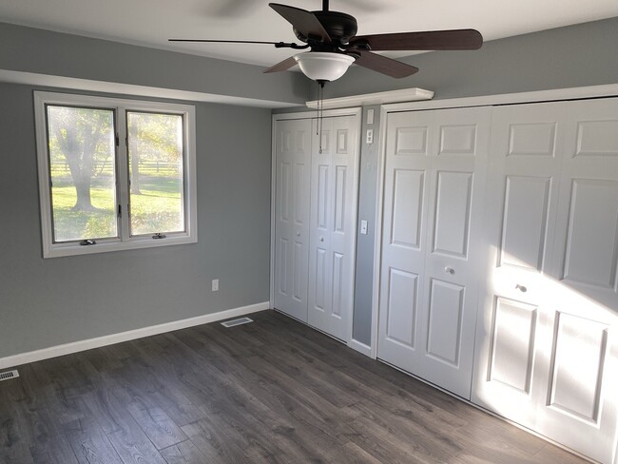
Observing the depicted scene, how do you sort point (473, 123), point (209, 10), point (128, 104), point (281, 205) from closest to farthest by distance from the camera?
point (209, 10) → point (473, 123) → point (128, 104) → point (281, 205)

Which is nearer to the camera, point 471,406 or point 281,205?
point 471,406

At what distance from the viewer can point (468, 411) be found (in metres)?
3.05

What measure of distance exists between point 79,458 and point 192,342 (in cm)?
160

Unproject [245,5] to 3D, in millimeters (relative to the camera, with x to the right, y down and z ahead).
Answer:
(-329, -1181, 2330)

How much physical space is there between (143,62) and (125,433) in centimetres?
251

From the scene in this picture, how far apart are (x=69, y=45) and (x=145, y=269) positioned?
76.3 inches

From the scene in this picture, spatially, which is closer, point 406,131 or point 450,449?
point 450,449

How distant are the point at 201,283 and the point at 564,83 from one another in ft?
11.3

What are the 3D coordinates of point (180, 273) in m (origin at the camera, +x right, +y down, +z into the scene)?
(-1.24, 0.40, 4.29)

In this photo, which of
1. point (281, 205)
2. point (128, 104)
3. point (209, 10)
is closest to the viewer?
point (209, 10)

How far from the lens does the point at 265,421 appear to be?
287cm

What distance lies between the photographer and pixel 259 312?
4.87 metres

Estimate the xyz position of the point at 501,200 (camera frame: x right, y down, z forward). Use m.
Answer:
(1.23, -0.20, 2.85)

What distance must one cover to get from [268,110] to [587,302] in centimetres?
334

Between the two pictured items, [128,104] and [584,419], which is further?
[128,104]

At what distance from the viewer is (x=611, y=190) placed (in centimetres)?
238

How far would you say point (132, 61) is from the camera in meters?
3.19

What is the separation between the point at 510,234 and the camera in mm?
2832

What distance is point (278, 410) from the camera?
301 centimetres

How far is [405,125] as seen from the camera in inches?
133

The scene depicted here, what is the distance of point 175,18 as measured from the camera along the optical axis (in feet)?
8.47

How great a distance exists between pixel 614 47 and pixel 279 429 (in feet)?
9.38
